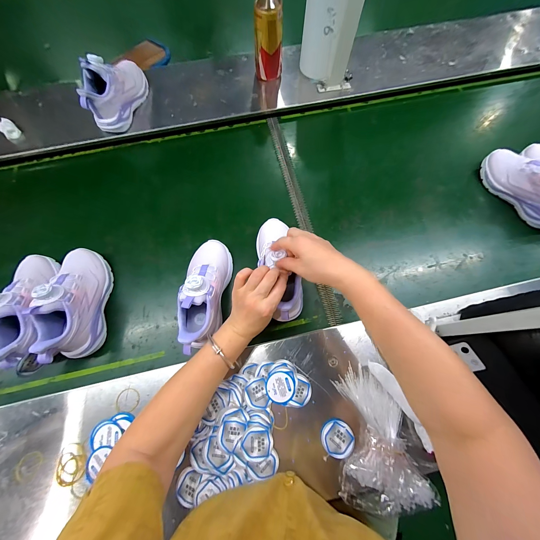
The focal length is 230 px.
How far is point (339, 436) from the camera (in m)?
0.352
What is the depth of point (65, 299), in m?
0.376
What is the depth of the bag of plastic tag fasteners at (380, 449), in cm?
34.9
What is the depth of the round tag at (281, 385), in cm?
37.9
